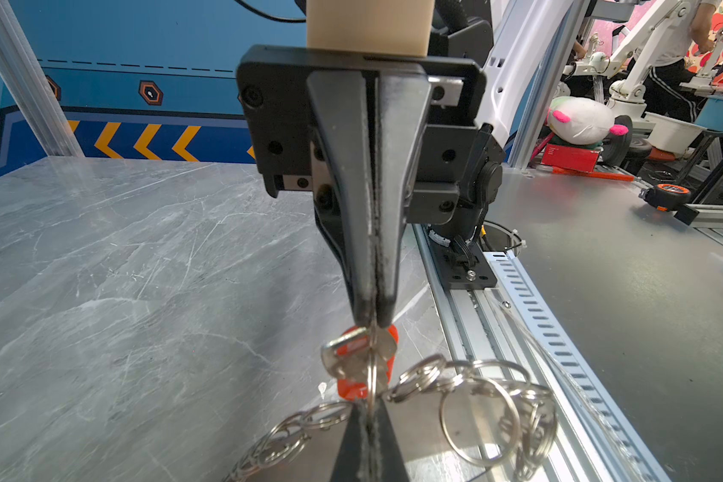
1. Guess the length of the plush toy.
164 millimeters.
